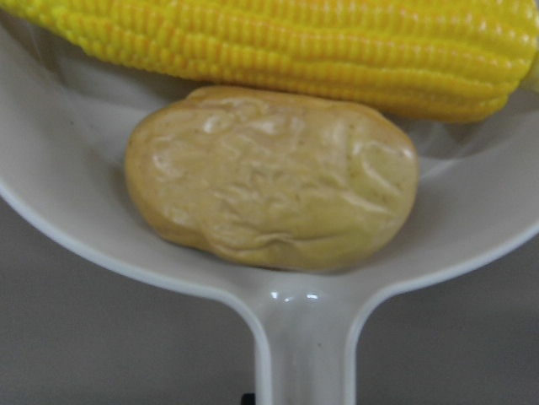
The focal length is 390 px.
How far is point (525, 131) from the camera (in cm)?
14.9
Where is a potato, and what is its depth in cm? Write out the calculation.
Position in the image: (270, 176)
Edge pixels: (125, 161), (414, 198)
Apparent size = sqrt((414 - 125)**2 + (198 - 161)**2) = 291 px
Actual size ~ 9.8 cm
Distance = focal length * actual size / apparent size = 390 * 9.8 / 291 = 13.1 cm
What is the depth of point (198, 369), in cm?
18.7
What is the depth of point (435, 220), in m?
0.146
